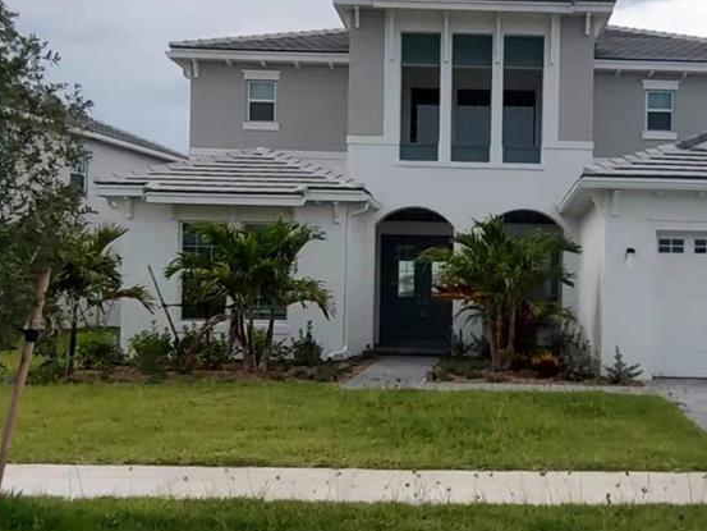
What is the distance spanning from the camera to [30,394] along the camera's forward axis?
14.8 metres

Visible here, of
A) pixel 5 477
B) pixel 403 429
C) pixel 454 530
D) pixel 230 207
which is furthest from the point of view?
pixel 230 207

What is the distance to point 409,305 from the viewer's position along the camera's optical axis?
75.0ft

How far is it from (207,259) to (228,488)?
27.8 ft

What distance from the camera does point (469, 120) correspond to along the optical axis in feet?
76.4

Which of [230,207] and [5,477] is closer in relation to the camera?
[5,477]

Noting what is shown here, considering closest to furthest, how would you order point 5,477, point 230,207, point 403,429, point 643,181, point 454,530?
point 454,530 < point 5,477 < point 403,429 < point 643,181 < point 230,207

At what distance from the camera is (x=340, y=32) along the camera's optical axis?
83.3 feet

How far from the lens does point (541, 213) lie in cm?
2151

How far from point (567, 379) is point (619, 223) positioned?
251 cm

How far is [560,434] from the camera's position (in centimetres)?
1121

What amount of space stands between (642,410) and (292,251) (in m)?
6.31

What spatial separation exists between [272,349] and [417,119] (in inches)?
308

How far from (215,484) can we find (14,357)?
12226 millimetres

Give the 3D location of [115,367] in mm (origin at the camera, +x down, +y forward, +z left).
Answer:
(1617, 17572, 3629)

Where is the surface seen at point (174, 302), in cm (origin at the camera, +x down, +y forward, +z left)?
(65, 1915, 298)

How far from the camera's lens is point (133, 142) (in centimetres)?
3250

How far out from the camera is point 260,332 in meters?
18.6

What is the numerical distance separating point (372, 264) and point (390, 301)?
56.3 inches

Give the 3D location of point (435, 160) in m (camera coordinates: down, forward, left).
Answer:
(-2.09, 21.71, -1.68)

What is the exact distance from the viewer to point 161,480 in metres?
9.44

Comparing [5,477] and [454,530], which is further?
[5,477]

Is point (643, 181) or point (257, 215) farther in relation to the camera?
point (257, 215)
